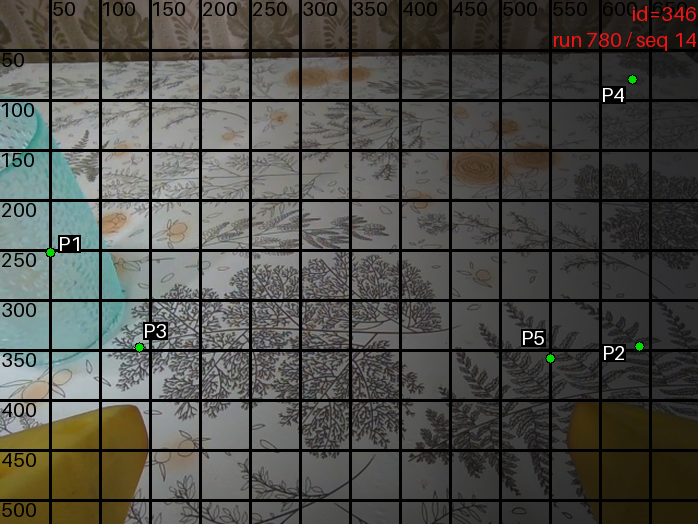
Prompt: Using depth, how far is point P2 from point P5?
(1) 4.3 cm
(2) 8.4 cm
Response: (1)

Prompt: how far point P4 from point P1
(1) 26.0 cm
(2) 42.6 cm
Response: (2)

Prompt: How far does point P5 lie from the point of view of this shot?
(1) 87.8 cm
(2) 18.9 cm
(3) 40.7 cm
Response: (2)

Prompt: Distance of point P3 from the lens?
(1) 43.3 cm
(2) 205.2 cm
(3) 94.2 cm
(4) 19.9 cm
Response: (4)

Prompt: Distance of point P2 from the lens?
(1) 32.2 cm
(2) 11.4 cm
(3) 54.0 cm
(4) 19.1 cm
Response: (4)

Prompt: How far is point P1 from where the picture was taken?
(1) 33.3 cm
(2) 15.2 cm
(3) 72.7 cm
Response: (2)

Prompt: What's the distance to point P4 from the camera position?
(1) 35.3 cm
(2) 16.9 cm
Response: (1)

